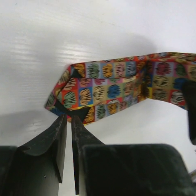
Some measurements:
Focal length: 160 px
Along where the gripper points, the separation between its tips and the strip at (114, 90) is 56 mm.
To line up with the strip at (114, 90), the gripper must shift right.
